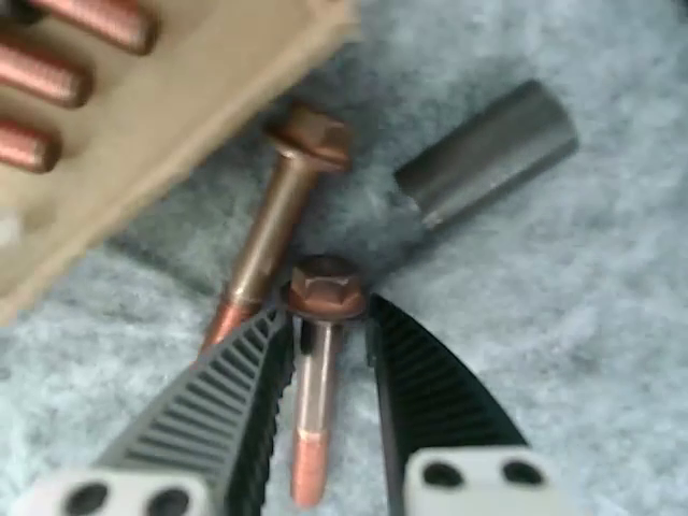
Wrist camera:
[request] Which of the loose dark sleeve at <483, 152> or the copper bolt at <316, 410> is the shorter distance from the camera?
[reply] loose dark sleeve
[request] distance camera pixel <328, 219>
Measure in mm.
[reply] 120
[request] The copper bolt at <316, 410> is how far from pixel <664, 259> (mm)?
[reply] 95
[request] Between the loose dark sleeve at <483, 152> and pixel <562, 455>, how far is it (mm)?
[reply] 93
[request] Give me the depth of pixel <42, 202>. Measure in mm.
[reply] 120
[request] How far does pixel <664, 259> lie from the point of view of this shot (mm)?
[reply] 120
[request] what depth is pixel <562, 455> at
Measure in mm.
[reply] 139
